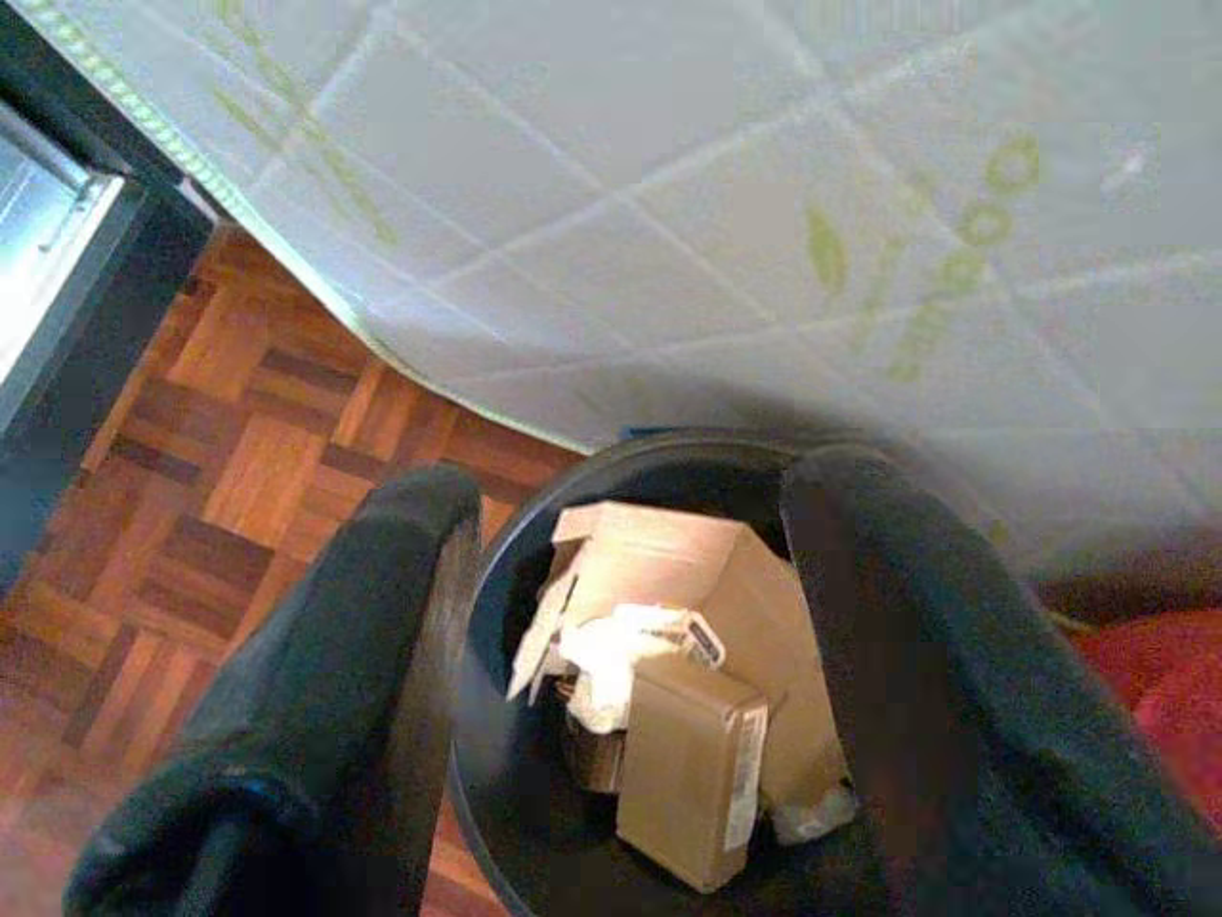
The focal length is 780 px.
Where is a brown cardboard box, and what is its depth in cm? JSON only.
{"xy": [692, 767], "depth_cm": 48.2}
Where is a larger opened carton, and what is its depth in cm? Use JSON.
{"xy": [661, 564], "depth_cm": 49.3}
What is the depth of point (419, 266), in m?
0.424
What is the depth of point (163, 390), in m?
0.830
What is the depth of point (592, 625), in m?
0.487
